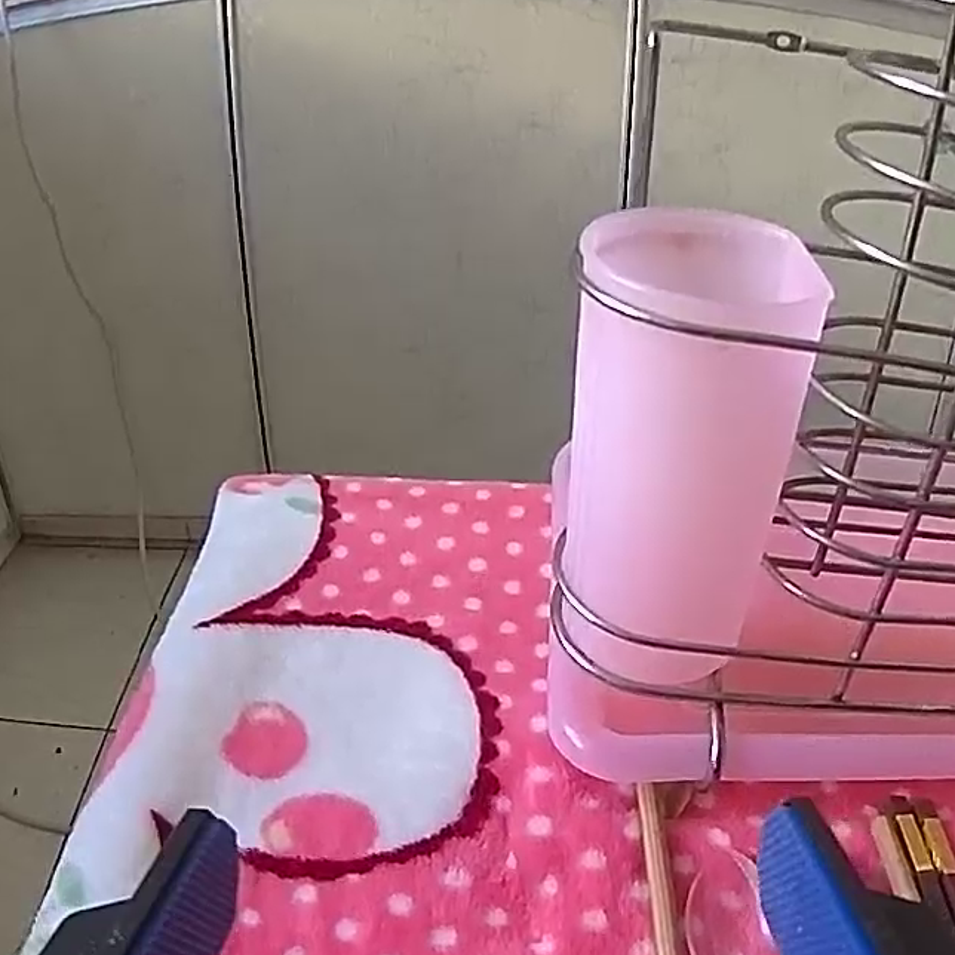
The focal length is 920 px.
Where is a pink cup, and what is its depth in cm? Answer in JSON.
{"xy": [681, 433], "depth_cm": 20.8}
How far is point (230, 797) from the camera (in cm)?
28.0
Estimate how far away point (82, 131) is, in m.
0.792
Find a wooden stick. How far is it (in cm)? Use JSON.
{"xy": [647, 803], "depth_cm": 27.4}
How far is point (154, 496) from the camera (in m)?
1.089
